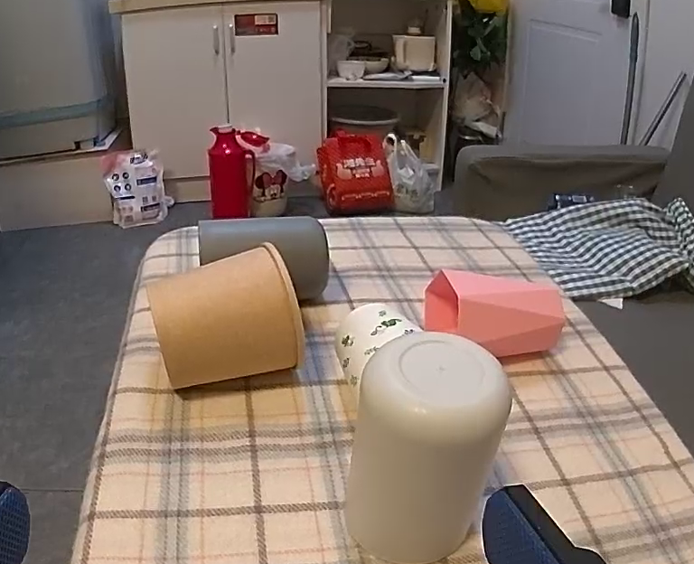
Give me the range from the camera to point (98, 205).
~188.3 centimetres
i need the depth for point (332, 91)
~211.6 centimetres
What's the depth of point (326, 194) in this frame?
~201.6 centimetres
